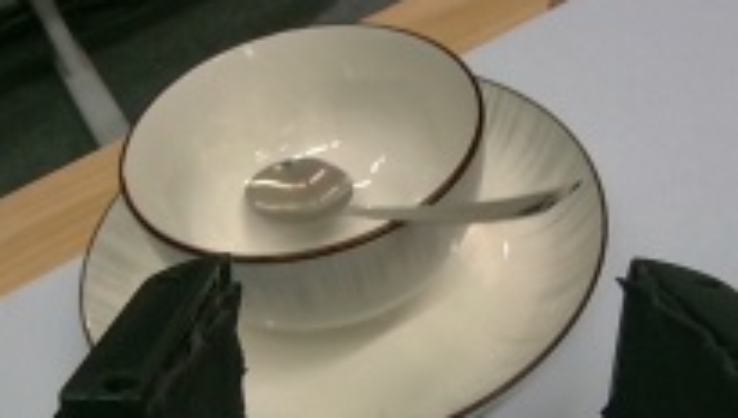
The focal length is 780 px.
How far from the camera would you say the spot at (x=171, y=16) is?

1776 millimetres.

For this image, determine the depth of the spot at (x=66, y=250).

360 millimetres.

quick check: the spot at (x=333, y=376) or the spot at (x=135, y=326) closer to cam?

The spot at (x=135, y=326).

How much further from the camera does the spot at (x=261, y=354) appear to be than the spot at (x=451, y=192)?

46 millimetres.

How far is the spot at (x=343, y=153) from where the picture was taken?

288 millimetres.

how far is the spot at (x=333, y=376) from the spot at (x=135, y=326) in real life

172 millimetres.

